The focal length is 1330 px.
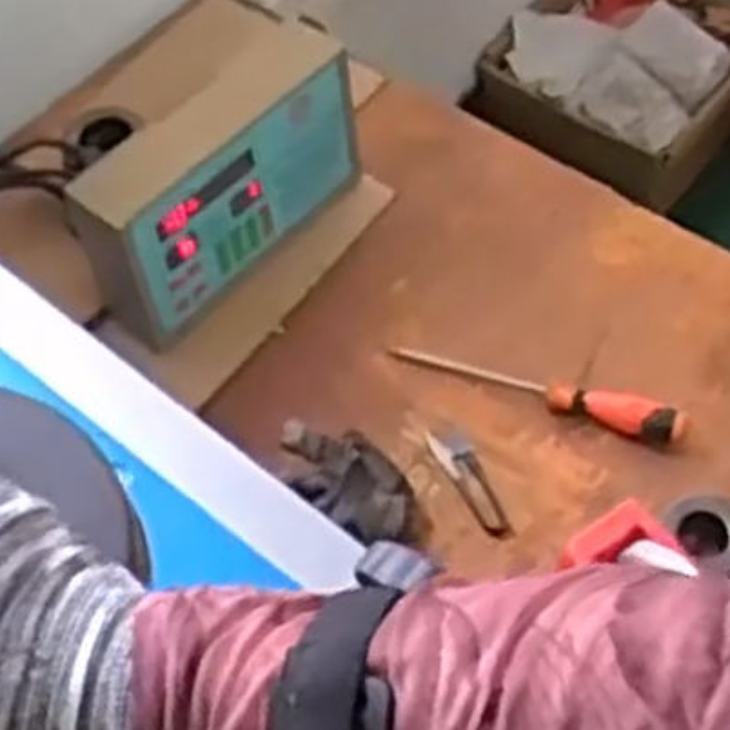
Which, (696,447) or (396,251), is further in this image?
(396,251)

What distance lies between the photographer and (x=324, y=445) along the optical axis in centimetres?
91.8

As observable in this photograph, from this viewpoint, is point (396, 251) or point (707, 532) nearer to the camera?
point (707, 532)

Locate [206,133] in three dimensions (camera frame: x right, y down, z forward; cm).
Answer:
(-11.1, -16.2, 93.7)

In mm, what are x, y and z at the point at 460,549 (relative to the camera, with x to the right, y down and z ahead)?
(67, 125, 941)

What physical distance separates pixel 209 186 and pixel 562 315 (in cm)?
28.3

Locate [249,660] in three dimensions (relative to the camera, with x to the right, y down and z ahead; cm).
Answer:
(-3.2, 8.3, 40.2)

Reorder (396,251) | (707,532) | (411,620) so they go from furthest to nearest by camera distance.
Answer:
(396,251) > (707,532) > (411,620)

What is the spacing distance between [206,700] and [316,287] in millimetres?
675

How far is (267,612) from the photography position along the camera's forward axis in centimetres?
41.7

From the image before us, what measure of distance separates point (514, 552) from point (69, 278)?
0.407 meters

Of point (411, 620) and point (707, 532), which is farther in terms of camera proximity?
point (707, 532)

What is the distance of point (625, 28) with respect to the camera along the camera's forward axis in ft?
5.710

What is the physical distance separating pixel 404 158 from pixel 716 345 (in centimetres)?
29.6

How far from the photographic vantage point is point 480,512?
3.096 feet

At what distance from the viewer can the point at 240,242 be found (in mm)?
1021

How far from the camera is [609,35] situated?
1754 millimetres

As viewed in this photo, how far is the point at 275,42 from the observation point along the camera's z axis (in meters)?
0.942

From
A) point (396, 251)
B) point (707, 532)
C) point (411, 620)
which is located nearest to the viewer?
point (411, 620)

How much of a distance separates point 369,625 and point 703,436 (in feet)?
2.123

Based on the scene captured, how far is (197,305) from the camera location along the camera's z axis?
3.338 feet

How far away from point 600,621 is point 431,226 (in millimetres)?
730

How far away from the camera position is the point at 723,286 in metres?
1.024
